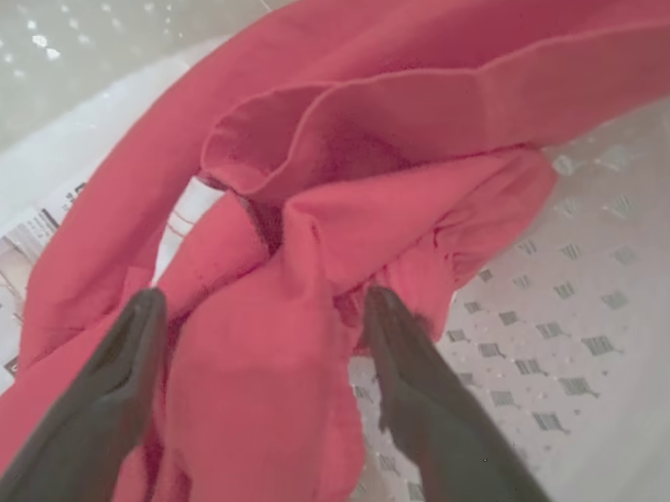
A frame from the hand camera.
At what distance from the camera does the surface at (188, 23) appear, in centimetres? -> The surface at (188, 23) lies at roughly 19.1 centimetres from the camera.
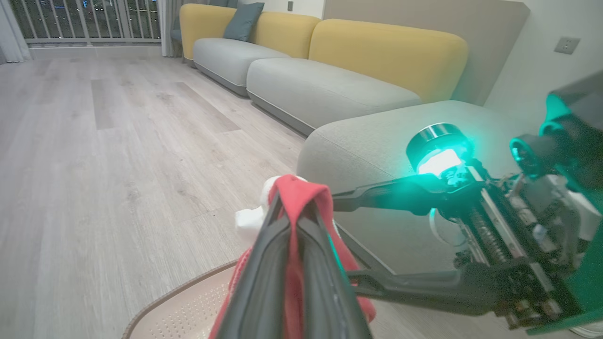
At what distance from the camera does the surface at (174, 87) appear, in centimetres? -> The surface at (174, 87) lies at roughly 214.9 centimetres from the camera.
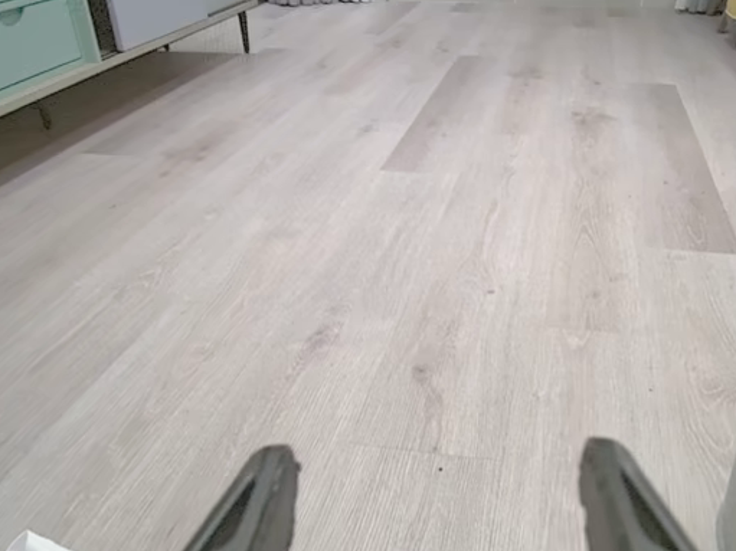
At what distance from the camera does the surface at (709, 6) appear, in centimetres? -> The surface at (709, 6) lies at roughly 359.6 centimetres from the camera.
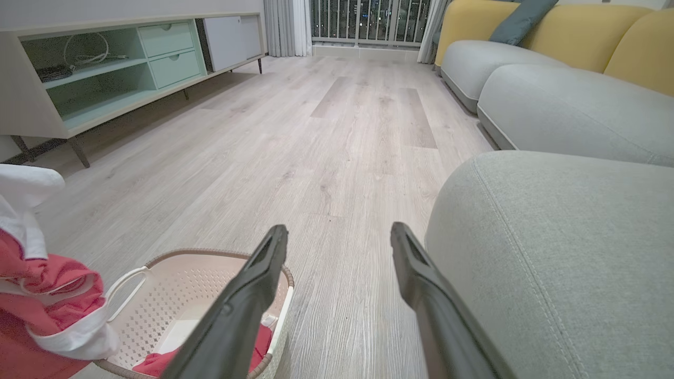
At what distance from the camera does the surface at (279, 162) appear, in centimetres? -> The surface at (279, 162) lies at roughly 118.8 centimetres from the camera.
